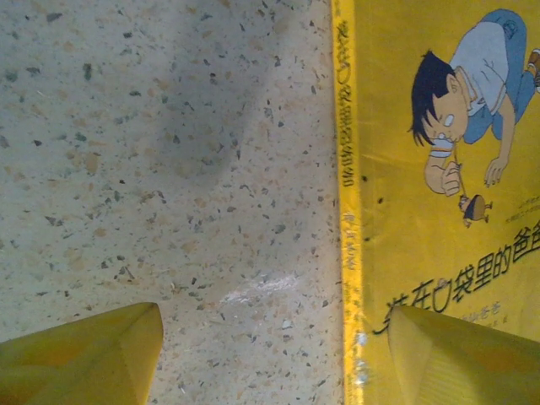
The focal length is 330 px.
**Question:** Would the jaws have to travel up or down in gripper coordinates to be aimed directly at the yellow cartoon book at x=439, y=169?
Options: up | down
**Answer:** up

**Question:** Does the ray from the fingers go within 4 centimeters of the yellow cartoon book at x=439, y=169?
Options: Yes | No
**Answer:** No

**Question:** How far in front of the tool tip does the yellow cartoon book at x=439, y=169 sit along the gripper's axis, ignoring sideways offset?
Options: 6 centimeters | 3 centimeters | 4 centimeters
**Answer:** 6 centimeters

